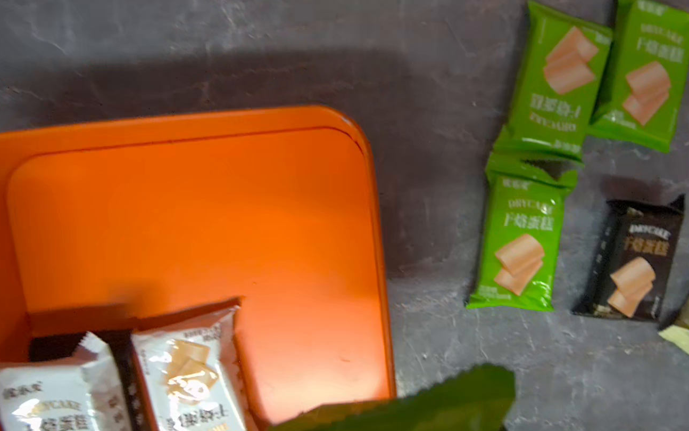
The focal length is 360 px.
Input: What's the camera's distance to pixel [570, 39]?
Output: 0.183 m
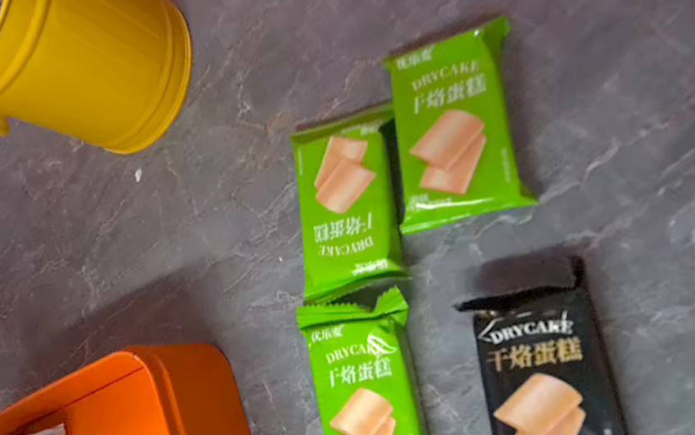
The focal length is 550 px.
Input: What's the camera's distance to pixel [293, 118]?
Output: 0.289 m
